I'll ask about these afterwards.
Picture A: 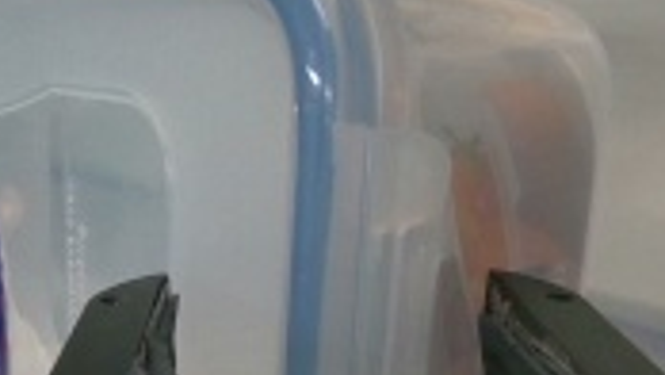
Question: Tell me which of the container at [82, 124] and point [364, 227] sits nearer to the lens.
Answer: Point [364, 227].

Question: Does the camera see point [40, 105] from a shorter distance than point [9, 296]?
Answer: Yes.

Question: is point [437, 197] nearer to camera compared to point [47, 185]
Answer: Yes.

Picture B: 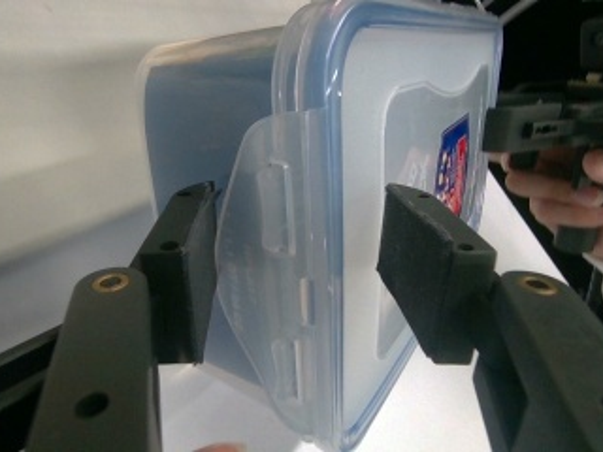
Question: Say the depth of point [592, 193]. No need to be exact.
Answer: 10in.

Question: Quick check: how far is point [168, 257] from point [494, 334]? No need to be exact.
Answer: 2in.

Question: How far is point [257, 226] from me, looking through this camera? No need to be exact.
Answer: 4in.

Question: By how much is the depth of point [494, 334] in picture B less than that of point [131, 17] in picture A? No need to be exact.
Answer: 1in.

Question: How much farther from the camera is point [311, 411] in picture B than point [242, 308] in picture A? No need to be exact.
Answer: 1in.

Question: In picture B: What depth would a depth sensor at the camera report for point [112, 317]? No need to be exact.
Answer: 2in.

